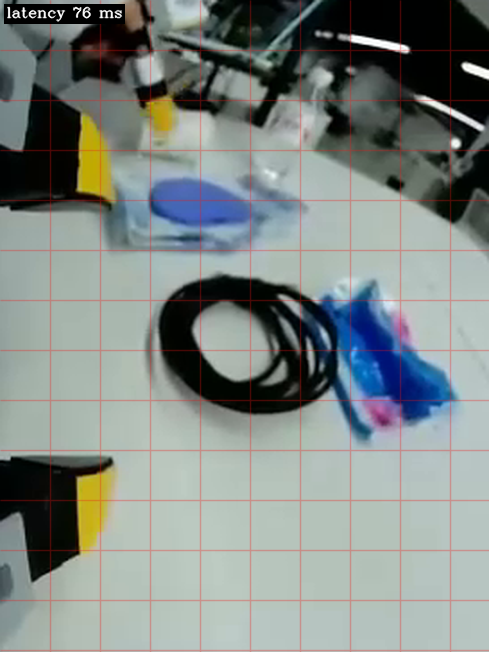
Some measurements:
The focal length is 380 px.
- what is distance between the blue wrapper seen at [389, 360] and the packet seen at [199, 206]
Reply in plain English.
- They're about 0.210 m apart.
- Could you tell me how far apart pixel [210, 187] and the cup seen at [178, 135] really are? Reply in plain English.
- Somewhere around 0.083 m.
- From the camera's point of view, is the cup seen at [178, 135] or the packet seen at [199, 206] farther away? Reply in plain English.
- It would be the cup.
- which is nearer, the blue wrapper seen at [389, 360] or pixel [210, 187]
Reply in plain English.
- It's the blue wrapper seen at [389, 360].
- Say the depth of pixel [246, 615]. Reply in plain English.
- It's 0.121 m away.
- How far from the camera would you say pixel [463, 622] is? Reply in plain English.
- Roughly 0.138 m from the viewpoint.
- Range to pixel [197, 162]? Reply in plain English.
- Depth: 0.448 m.
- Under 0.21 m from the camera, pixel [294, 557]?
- yes
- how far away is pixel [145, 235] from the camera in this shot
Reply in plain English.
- About 0.264 m.
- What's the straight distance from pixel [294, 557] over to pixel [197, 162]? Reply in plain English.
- It comes to 0.441 m.
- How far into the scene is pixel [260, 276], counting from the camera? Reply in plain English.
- Estimated at 0.308 m.
